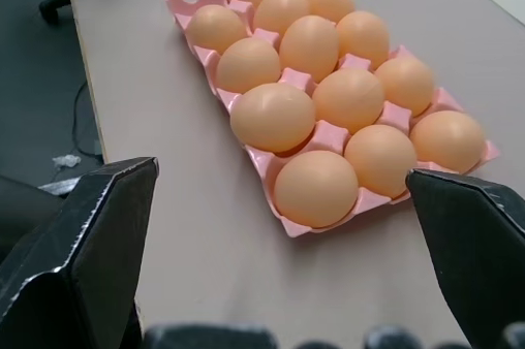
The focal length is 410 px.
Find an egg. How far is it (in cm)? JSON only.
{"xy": [316, 187], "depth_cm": 20.1}
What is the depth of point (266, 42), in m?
0.264
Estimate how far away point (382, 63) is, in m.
0.284
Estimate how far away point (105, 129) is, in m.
0.272
